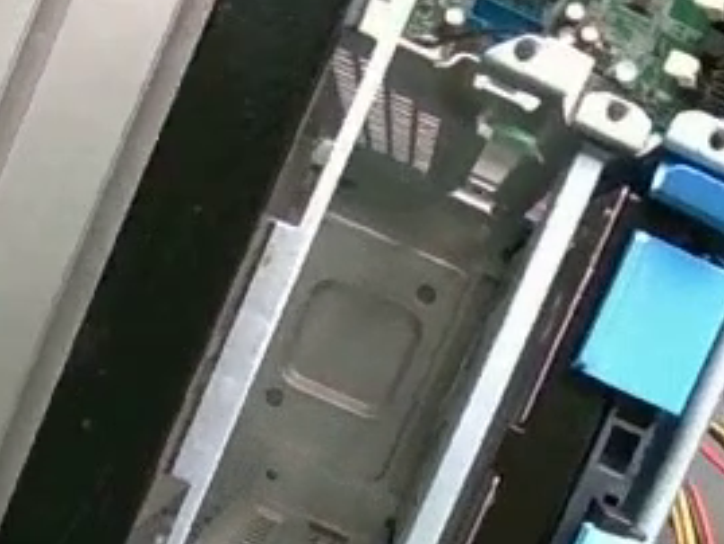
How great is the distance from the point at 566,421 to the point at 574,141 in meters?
0.049

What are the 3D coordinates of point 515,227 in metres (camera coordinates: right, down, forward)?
(0.048, -0.013, 0.333)

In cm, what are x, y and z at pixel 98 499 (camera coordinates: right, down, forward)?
(-4.1, 3.6, 16.6)

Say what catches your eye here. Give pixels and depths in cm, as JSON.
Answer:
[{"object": "disk", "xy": [545, 496], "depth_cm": 18.5}]

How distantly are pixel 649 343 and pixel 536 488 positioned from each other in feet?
0.107

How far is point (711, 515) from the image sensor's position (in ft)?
1.078

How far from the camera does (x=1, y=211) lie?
34.9cm

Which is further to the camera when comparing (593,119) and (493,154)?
(493,154)

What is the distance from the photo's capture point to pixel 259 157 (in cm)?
16.8

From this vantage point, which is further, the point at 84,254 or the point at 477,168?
the point at 84,254

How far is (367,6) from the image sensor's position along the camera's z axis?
0.577 feet

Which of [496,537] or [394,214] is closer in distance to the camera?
[496,537]

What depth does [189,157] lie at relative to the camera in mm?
168

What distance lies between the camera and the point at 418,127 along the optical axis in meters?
0.258

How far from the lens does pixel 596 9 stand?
0.327 m

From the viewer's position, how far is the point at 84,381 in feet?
0.548

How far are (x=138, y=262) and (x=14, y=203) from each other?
197 millimetres
